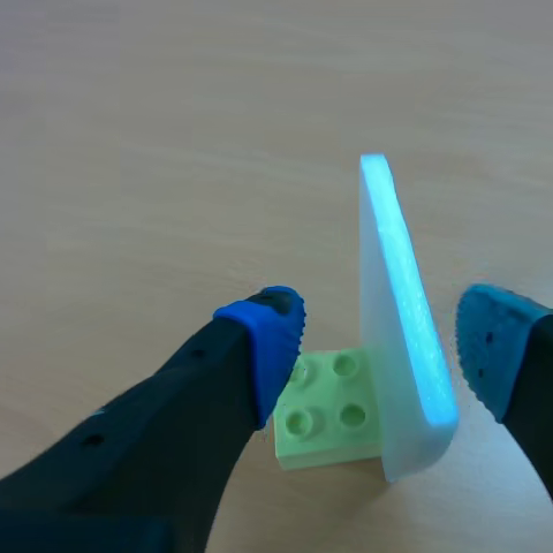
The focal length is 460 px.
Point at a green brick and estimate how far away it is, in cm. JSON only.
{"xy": [324, 418], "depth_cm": 15.6}
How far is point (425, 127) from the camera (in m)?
0.261
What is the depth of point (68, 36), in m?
0.327
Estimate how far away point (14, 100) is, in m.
0.284
